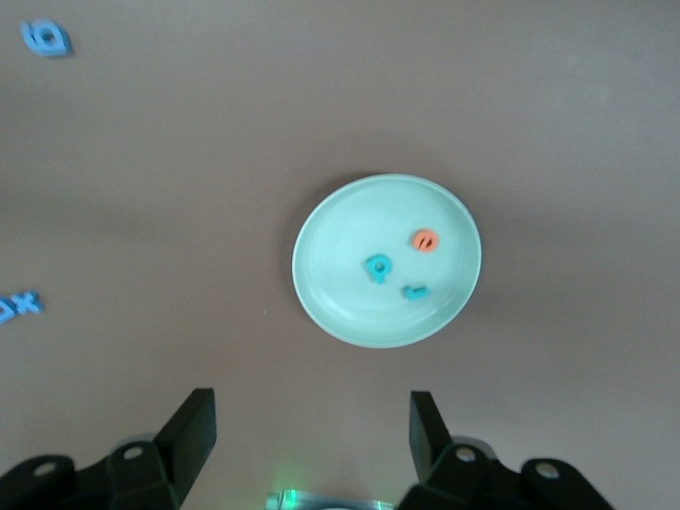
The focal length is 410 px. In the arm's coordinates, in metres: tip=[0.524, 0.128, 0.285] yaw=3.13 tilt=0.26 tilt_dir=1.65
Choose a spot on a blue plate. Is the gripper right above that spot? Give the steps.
Blue plate: at (372, 218)
Spot straight below the gripper: (321, 216)
Offset right in the picture ≈ 0.053 m
Offset up in the picture ≈ -0.006 m
Picture right, in the arm's axes = (cos(yaw), sin(yaw)) = (cos(3.13), sin(3.13)) = (-1.000, 0.012)
Picture up, in the arm's axes = (-sin(yaw), cos(yaw)) = (-0.012, -1.000)
Move = offset right · picture right + offset up · picture up = 0.053 · (-1.000, 0.012) + (-0.006) · (-0.012, -1.000) = (-0.053, 0.007) m
Goal = tip + move = (0.524, 0.128) + (-0.053, 0.007) = (0.471, 0.135) m
Distance to move = √((-0.053)² + 0.007²) = 0.053 m
Lined up (within 0.02 m)? 0.053 ≥ 0.02, so no
